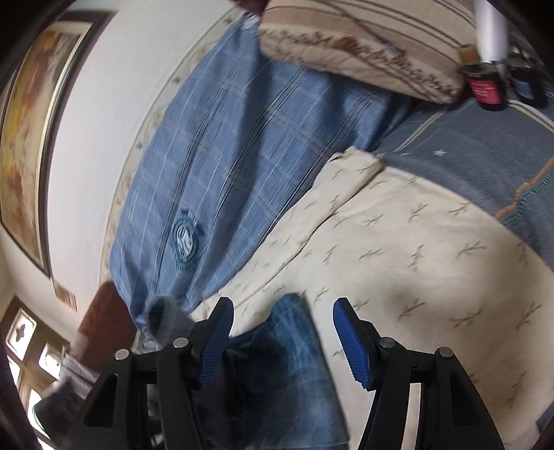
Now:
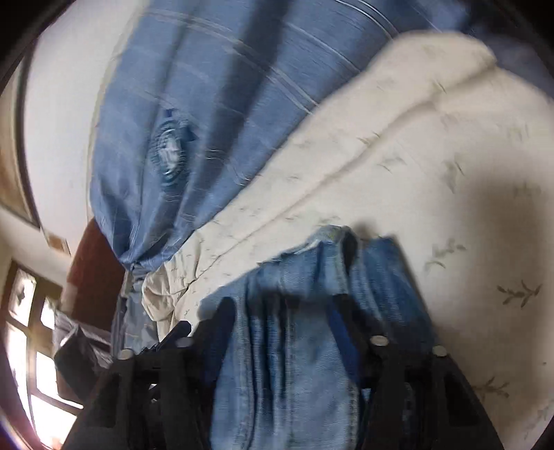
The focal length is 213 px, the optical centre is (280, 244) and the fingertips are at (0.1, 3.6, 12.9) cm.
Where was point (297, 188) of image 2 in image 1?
[268, 271]
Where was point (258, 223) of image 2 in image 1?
[247, 294]
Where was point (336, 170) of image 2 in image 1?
[288, 260]
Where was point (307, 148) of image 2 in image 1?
[274, 245]
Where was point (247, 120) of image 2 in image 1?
[239, 225]
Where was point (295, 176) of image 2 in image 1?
[267, 263]
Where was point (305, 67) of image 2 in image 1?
[273, 189]
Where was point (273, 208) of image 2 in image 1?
[255, 284]
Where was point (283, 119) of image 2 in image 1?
[261, 225]
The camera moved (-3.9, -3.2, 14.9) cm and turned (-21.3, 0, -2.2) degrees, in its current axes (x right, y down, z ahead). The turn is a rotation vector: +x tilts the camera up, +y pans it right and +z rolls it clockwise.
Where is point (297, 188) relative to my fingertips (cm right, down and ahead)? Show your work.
Match in image 1: (268, 271)
Lens distortion: small
With the camera's turn undone = (268, 271) rotated by (21.3, 0, 2.2) degrees = (268, 190)
Disparity in x = 268 − 297 = -29 px
Pixels from centre = 268 − 280 = -12 px
Depth = (focal length × move right − pixels from centre × move ahead) / disparity = (213 × (-3.9) − (-12) × 14.9) / (-29) = (-830.7 − (-178.8)) / (-29) = -651.9 / (-29) = 22.5 cm
Right of the camera = (x − centre x) × depth / focal length = (297 − 280) × 22.5 / 213 = 1.8 cm
Down from the camera = (y − centre y) × depth / focal length = (188 − 244) × 22.5 / 213 = -5.9 cm
From the fingertips = (right, down, depth) − fingertips = (1.8, -5.9, 22.5) − (0.1, 3.6, 12.9) = (1.7, -9.5, 9.6) cm
Between the fingers? no
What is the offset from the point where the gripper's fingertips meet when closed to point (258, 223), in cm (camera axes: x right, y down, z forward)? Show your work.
Match in image 1: (247, 294)
Lens distortion: too large to triangulate
Depth by eye ≈ 26.6 cm
Right of the camera = (x − centre x) × depth / focal length = (258 − 280) × 26.6 / 213 = -2.7 cm
Down from the camera = (y − centre y) × depth / focal length = (223 − 244) × 26.6 / 213 = -2.6 cm
From the fingertips = (right, down, depth) − fingertips = (-2.7, -2.6, 26.6) − (0.1, 3.6, 12.9) = (-2.8, -6.2, 13.7) cm
Between the fingers? no
